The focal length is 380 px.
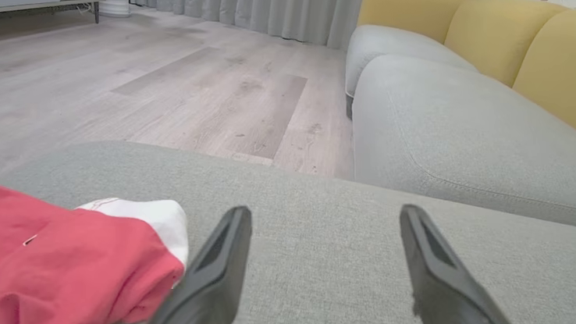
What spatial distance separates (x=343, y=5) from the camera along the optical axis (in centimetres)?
335.6

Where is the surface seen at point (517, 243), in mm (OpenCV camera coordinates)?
(222, 78, 347)

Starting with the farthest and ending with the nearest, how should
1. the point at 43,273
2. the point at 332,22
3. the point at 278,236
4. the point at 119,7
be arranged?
the point at 332,22, the point at 119,7, the point at 278,236, the point at 43,273

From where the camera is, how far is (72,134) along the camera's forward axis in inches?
47.52

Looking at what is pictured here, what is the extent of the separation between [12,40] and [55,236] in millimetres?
2231

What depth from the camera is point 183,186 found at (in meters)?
0.363

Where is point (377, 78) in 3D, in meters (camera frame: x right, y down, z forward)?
(0.286, -0.266, 1.219)

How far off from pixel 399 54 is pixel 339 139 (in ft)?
1.401

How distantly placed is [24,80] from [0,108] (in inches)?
11.94

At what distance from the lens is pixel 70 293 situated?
0.654 ft

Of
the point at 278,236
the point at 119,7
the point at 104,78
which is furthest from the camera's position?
the point at 119,7

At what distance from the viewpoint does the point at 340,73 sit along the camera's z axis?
2557 mm

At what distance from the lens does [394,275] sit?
0.910 ft

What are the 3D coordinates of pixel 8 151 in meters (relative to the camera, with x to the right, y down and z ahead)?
(-0.739, -0.028, 1.069)

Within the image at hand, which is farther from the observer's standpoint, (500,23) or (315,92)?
(315,92)

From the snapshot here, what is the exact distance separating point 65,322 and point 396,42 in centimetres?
188.9

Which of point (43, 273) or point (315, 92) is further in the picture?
point (315, 92)

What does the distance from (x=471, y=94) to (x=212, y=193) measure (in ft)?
2.846

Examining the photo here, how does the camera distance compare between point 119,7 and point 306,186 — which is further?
point 119,7

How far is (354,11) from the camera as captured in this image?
11.031 ft

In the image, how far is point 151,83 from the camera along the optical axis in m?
1.759

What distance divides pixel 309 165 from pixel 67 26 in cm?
195.8

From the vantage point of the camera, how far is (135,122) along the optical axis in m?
1.359
